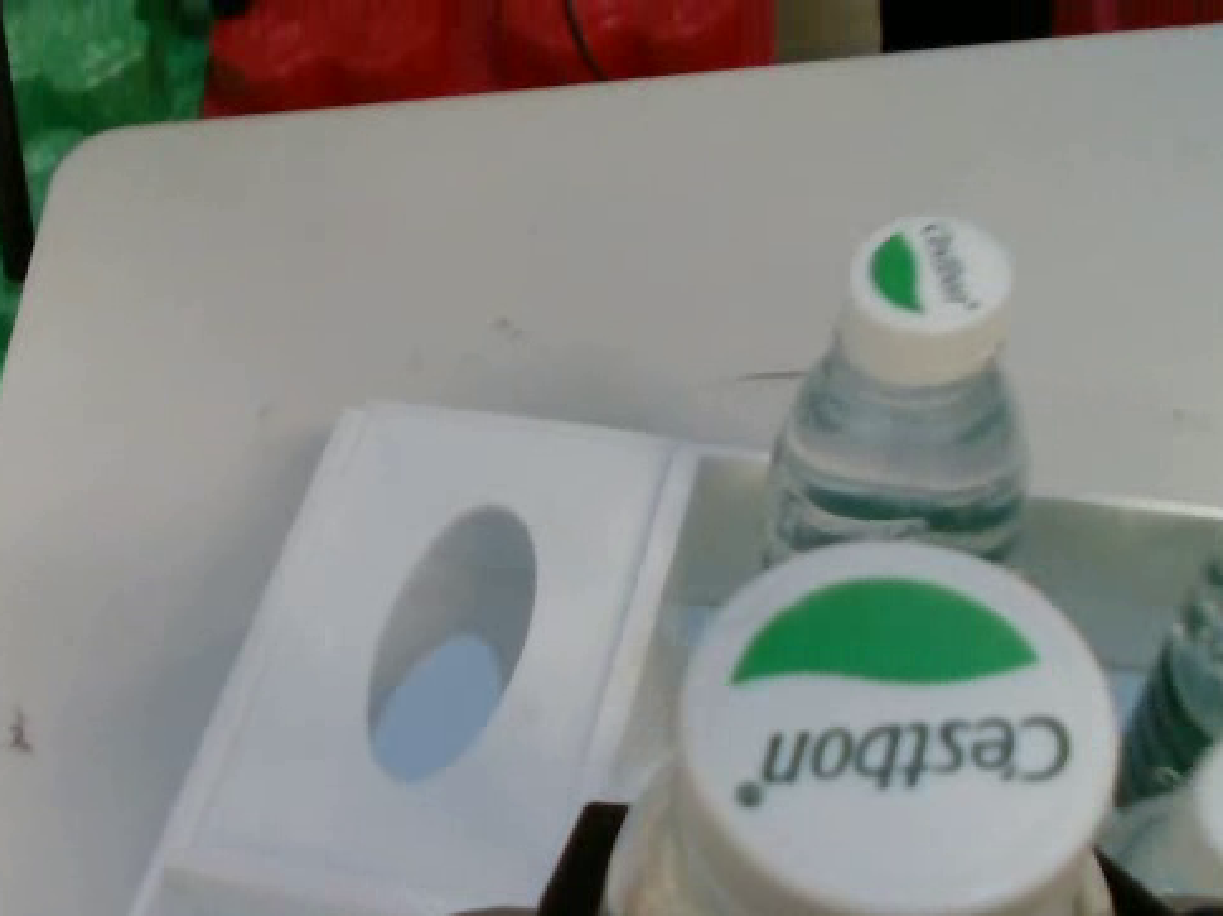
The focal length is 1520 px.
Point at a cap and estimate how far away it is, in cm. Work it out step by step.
Pixel: (934, 278)
Endpoints: (910, 384), (946, 219)
Apparent span = √((946 - 910)² + (384 - 219)²) = 169 px
True span ≈ 3.4 cm
Distance = focal length · true span / apparent span = 1520 · 3.4 / 169 = 30.6 cm
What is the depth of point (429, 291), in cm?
59.0
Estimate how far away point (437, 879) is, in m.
0.374
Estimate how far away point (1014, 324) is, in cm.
54.3
